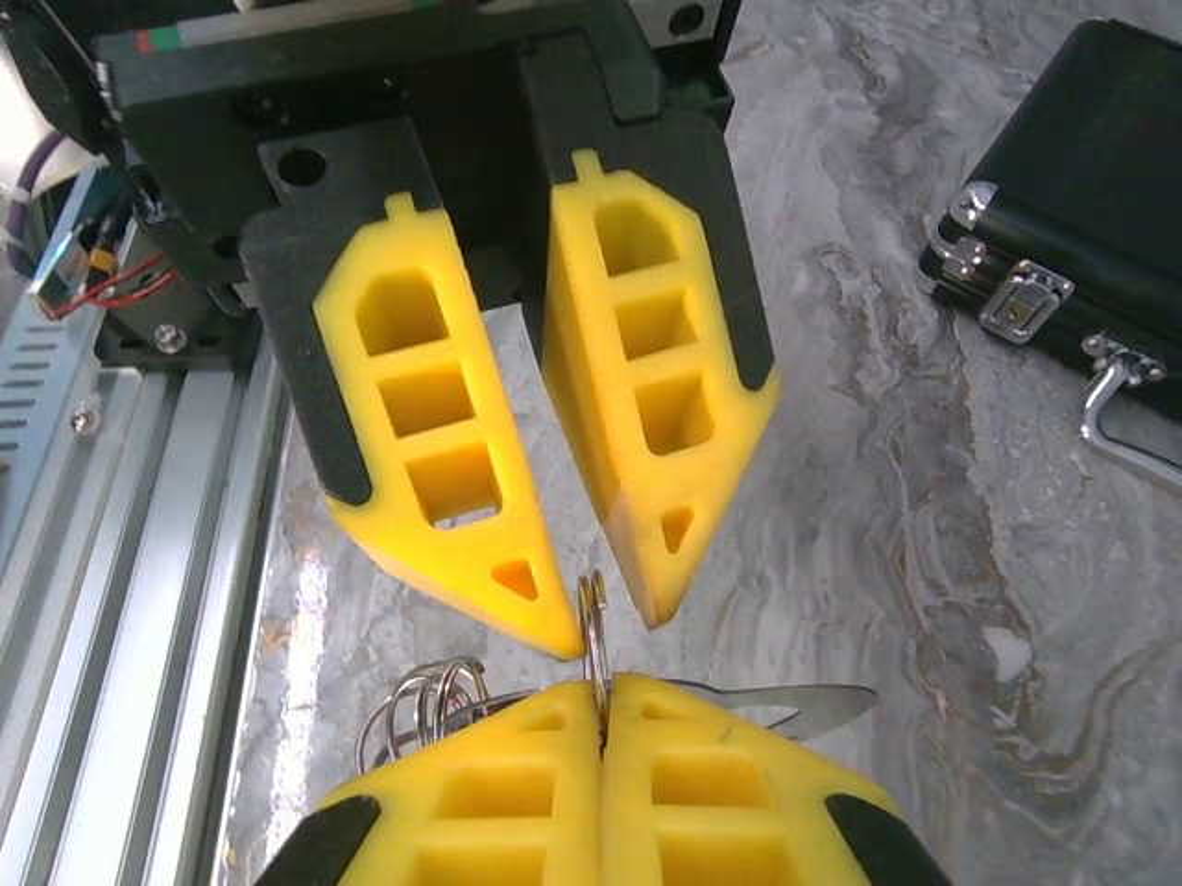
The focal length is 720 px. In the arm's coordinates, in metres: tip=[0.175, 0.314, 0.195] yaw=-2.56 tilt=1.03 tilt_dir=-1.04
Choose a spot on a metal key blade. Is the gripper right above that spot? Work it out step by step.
Metal key blade: pixel (813, 702)
Spot straight below the gripper: (562, 839)
Error right in the picture ≈ 0.093 m
Error up in the picture ≈ 0.044 m
Picture right, in the arm's axes = (cos(yaw), sin(yaw)) = (cos(-2.56), sin(-2.56)) = (-0.836, -0.549)
Picture up, in the arm's axes = (-sin(yaw), cos(yaw)) = (0.549, -0.836)
Move = error right · picture right + error up · picture up = 0.093 · (-0.836, -0.549) + 0.044 · (0.549, -0.836) = (-0.054, -0.088) m
Target = tip + move = (0.175, 0.314) + (-0.054, -0.088) = (0.121, 0.226) m
Distance to move = √((-0.054)² + (-0.088)²) = 0.103 m
Lined up (within 0.02 m)? 0.103 ≥ 0.02, so no
